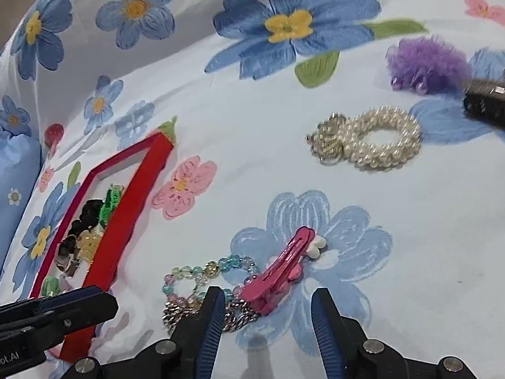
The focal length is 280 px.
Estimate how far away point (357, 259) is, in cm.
15.0
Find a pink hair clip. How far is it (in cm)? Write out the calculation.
Location: (259, 292)
Edges: (251, 306), (317, 235)
Span in pixels = √((317 − 251)² + (306 − 235)²) = 97 px
Real span ≈ 5.8 cm
Depth = focal length × real span ÷ span in pixels = 280 × 5.8 ÷ 97 = 16.7 cm
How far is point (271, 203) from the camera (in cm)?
20.1
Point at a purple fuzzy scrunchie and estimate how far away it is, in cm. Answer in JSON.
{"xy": [424, 64], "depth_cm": 17.8}
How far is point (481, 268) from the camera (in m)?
0.110
